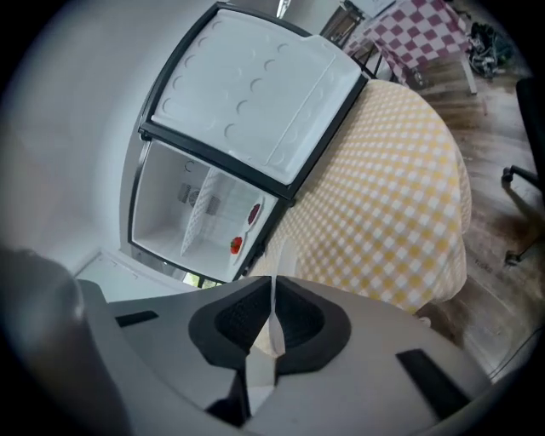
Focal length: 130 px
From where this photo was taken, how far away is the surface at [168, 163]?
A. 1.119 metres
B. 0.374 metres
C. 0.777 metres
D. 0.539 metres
B. 0.374 metres
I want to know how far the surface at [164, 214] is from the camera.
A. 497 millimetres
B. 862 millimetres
A. 497 millimetres
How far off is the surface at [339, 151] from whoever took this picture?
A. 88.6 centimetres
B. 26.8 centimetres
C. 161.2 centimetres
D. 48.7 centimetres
B. 26.8 centimetres
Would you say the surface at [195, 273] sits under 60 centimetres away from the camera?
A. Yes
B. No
A. Yes
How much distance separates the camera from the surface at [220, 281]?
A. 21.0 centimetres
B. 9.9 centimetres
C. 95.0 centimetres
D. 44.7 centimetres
D. 44.7 centimetres
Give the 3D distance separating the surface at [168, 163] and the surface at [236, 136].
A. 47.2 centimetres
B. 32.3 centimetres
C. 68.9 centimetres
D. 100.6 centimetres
B. 32.3 centimetres
